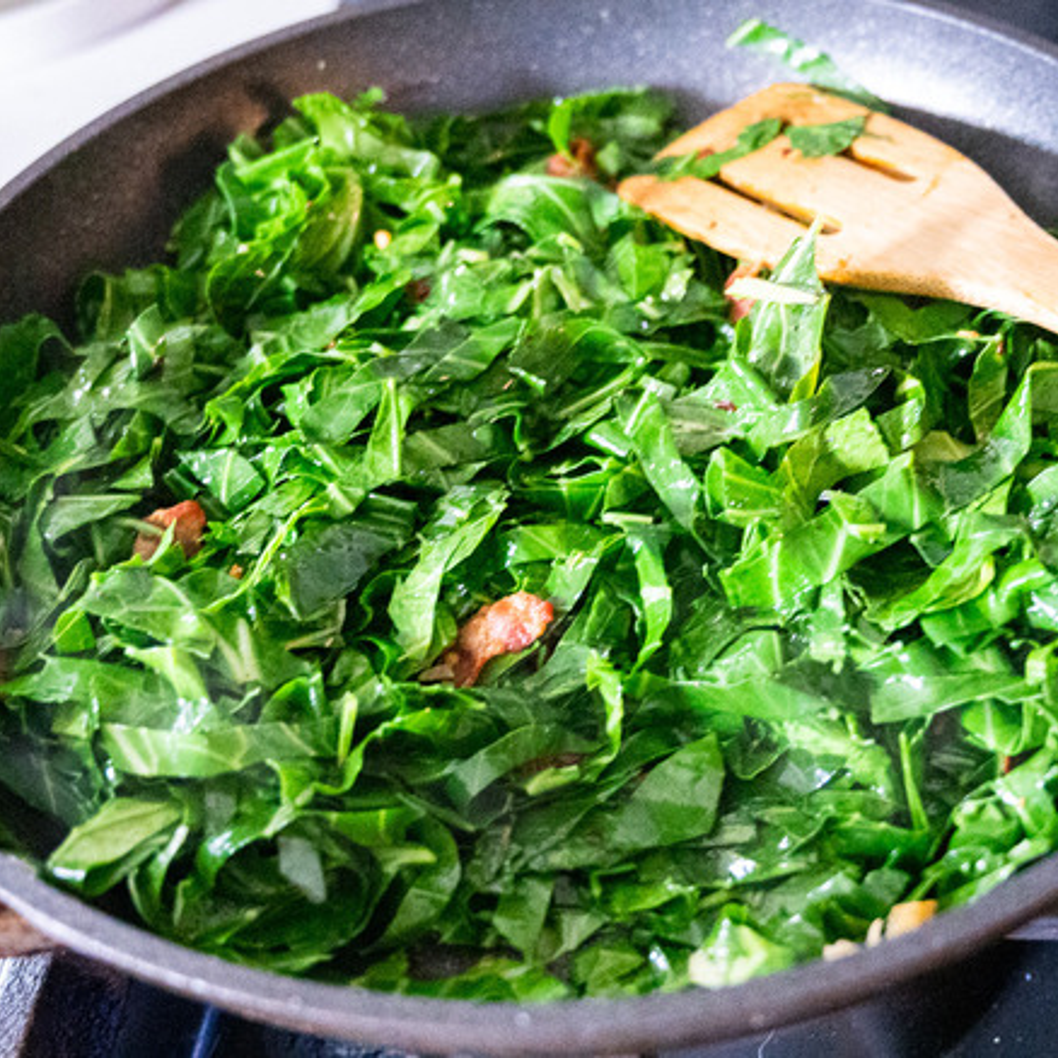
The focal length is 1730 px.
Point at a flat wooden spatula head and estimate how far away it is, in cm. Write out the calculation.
Pixel: (827, 192)
Opposite edges: (624, 182), (1035, 230)
Apparent size = sqrt((1035 - 624)^2 + (230 - 182)^2) = 414 px
Real size ≈ 8.0 cm
Depth = focal length * real size / apparent size = 1730 * 8.0 / 414 = 33.4 cm
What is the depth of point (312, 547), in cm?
29.1
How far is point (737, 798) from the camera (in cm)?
27.6
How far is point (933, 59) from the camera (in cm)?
36.3
